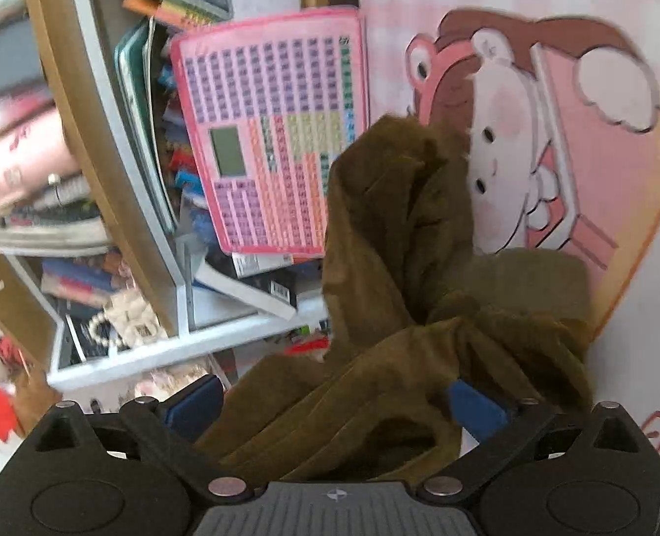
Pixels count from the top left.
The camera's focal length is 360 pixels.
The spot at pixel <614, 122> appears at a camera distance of 11.1 centimetres.
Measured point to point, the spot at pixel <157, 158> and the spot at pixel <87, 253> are 14.6 centimetres apart.
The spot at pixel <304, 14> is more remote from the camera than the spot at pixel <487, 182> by 8.6 centimetres.
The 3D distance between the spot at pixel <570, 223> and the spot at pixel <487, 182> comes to 7.2 centimetres.
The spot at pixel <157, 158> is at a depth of 40.1 centimetres.
